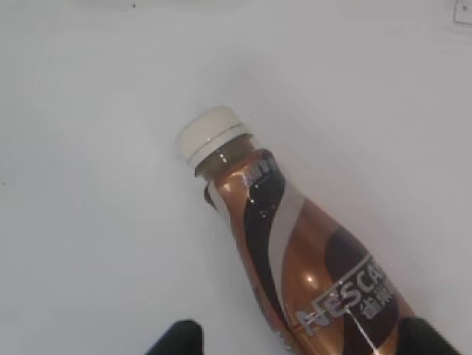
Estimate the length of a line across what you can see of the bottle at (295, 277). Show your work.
Actual size: about 5.1 cm
Opposite edges: (259, 304), (352, 237)
Size in pixels = sqrt((352 - 259)^2 + (304 - 237)^2) = 115 px
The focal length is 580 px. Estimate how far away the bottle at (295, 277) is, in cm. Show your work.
Depth = focal length * actual size / size in pixels = 580 * 5.1 / 115 = 25.7 cm
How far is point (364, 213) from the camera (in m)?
0.30
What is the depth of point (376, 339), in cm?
24.2
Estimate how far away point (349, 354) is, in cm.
24.2
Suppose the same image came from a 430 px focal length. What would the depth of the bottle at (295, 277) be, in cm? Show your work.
Depth = focal length * actual size / size in pixels = 430 * 5.1 / 115 = 19.1 cm
